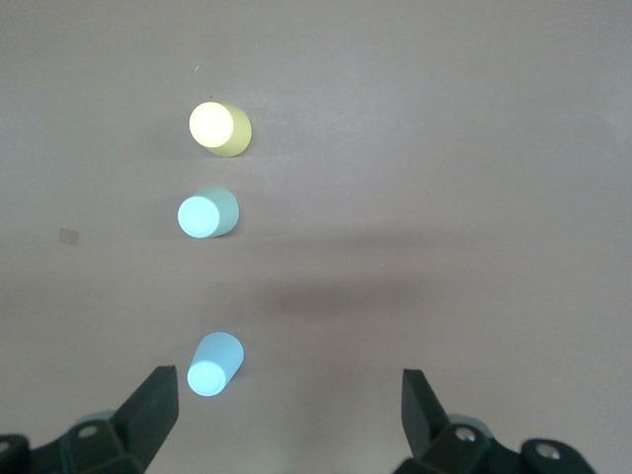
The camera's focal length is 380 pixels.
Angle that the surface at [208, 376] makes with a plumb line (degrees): 86
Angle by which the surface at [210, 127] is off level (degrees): 0
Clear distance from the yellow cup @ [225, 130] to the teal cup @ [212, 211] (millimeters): 47
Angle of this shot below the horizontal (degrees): 80
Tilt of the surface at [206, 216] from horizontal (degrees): 0
